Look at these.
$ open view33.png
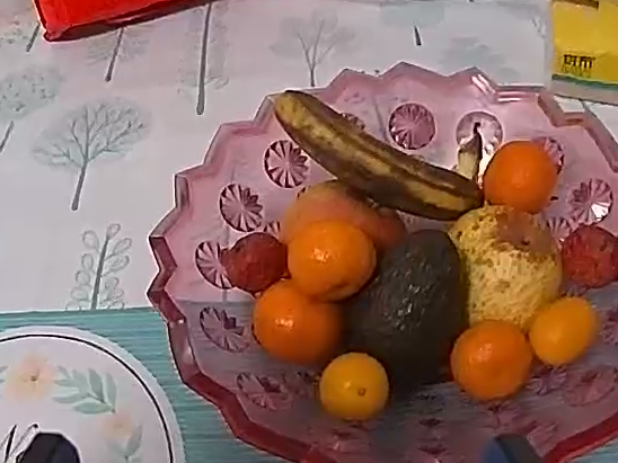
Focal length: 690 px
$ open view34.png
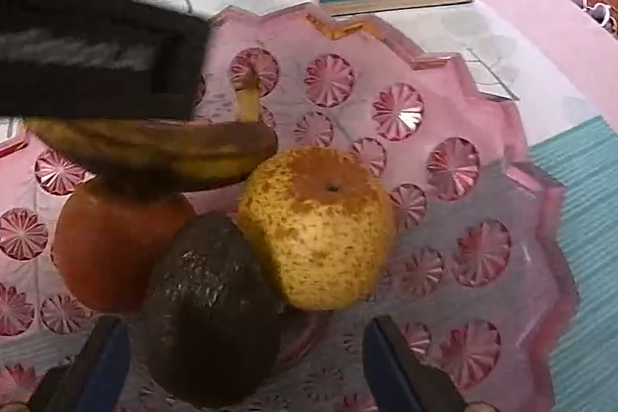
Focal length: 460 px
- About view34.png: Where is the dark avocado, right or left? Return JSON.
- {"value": "left"}
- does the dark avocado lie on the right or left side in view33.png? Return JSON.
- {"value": "right"}
